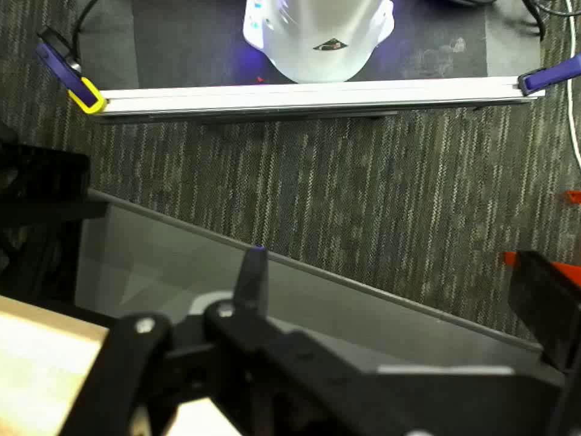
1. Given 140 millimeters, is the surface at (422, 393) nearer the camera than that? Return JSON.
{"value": true}
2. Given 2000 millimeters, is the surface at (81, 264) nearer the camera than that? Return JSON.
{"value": true}
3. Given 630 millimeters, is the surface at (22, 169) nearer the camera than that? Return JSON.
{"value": false}
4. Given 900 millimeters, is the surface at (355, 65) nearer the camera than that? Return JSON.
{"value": true}
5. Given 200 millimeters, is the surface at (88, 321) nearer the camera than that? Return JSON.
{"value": false}
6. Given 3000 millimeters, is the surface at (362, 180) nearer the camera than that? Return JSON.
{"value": true}
